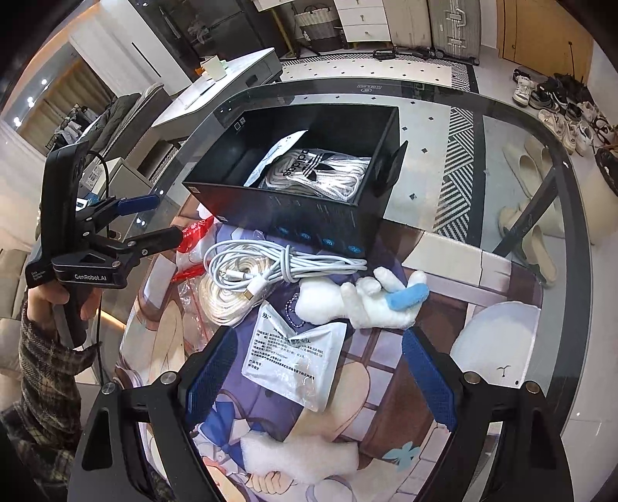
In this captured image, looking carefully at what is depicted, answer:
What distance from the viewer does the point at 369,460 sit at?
135mm

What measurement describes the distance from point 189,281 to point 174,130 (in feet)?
3.658

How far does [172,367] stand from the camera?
20.9 centimetres

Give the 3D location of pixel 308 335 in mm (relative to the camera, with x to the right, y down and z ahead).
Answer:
(-9, 49, 168)

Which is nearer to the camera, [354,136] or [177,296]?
[354,136]

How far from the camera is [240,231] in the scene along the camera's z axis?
0.243 metres

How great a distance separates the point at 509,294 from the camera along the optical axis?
0.489ft

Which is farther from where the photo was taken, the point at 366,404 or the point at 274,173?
the point at 274,173

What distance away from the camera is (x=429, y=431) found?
13.3 cm

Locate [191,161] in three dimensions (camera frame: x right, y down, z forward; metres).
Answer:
(-0.264, -0.216, 0.396)

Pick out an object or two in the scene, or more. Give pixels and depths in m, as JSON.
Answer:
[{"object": "white plush toy", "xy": [355, 301], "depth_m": 0.154}, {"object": "flat white sachet", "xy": [297, 363], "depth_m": 0.168}, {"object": "printed mat", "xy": [386, 371], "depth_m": 0.160}]

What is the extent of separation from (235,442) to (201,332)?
11.4 cm

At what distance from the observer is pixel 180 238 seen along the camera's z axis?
17.8 cm

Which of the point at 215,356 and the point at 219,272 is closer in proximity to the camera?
the point at 215,356

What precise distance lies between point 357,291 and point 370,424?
10.4 centimetres

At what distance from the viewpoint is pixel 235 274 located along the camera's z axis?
18.4 centimetres

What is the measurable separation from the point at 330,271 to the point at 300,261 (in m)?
0.023

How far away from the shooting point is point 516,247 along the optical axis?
0.168m
